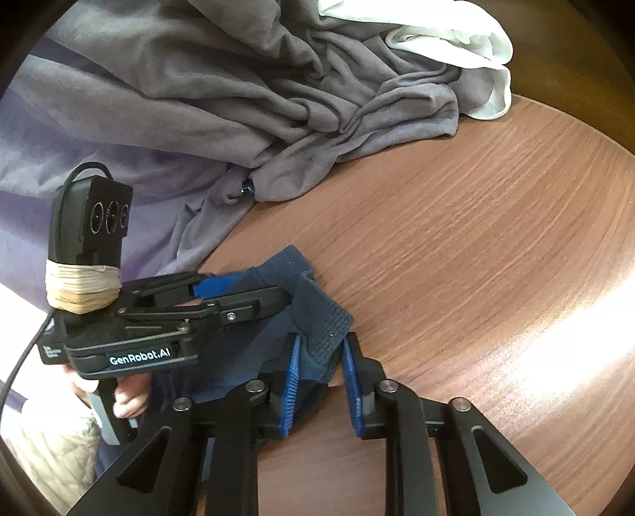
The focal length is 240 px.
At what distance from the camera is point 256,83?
0.491 ft

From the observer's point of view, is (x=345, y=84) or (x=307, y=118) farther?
(x=307, y=118)

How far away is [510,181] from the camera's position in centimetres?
11.1

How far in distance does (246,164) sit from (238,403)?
8.70 inches

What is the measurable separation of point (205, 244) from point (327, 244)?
7.44 inches

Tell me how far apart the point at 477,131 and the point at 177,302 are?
27.1 centimetres

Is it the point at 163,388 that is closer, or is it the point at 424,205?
the point at 424,205

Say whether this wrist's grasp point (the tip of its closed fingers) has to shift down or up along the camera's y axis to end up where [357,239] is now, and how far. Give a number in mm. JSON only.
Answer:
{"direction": "up", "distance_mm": 59}

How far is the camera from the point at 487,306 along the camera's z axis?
9.4 cm

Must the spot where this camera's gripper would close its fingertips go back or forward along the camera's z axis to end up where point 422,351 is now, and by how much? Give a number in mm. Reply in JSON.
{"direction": "back", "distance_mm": 26}

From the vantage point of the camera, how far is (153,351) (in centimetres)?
8.3

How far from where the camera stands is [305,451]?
10.6 centimetres

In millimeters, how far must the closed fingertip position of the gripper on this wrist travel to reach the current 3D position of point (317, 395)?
31

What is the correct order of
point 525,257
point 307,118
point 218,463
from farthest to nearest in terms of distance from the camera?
point 307,118, point 525,257, point 218,463

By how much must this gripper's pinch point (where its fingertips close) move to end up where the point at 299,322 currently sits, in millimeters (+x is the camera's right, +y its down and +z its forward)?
(-13, -10, 1)

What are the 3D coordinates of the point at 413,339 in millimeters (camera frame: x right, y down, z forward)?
(44, 32, 109)

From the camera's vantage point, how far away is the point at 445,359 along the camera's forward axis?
0.311 feet

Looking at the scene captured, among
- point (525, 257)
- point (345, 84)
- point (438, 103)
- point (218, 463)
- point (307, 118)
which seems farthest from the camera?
point (307, 118)

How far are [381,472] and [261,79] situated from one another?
0.885ft

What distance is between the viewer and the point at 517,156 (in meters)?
0.114

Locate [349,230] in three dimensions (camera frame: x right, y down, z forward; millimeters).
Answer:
(20, -29, 172)

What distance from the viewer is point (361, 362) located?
94 mm

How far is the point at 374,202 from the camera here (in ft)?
0.563

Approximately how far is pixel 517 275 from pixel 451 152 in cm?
11.0

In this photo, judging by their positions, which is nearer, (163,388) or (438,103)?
(438,103)

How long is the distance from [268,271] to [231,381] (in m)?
0.081

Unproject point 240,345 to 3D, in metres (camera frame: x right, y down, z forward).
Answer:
(-0.054, 0.049, 0.154)
